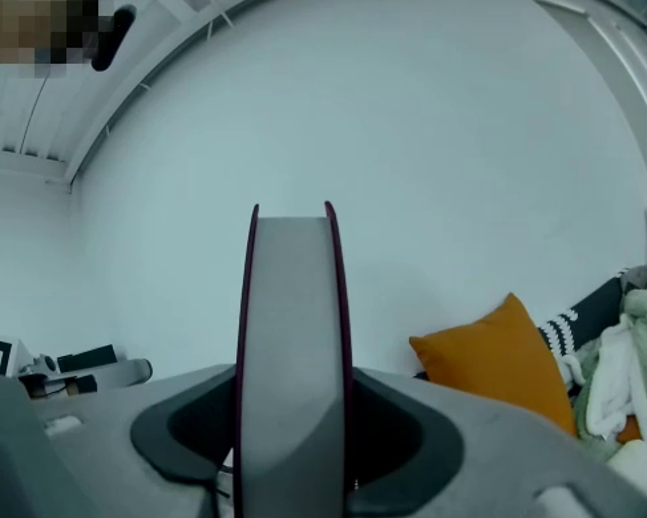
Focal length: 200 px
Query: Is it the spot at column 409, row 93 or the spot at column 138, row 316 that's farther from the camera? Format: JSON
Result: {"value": "spot at column 138, row 316"}
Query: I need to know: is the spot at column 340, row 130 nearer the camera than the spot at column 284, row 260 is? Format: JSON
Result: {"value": false}
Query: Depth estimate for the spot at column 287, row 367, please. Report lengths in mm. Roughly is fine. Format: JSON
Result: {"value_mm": 81}
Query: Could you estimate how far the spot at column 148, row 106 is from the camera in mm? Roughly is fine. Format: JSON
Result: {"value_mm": 827}
